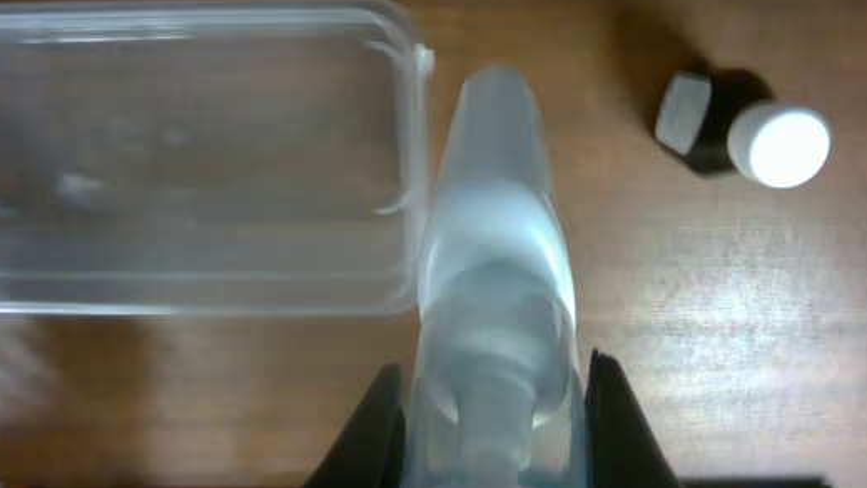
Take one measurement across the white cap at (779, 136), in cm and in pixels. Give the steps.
True size ≈ 3.0 cm
Edges: (772, 185), (784, 106)
Size in the image = √((784 − 772)² + (185 − 106)²) = 80 px
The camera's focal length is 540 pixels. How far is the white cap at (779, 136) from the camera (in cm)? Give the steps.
Depth = focal length × true size / size in the image = 540 × 3.0 / 80 = 20.2 cm
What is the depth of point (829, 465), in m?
0.370
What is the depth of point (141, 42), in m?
0.311
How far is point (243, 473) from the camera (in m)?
0.397
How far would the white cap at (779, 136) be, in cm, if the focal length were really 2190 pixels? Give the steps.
Depth = focal length × true size / size in the image = 2190 × 3.0 / 80 = 82.1 cm
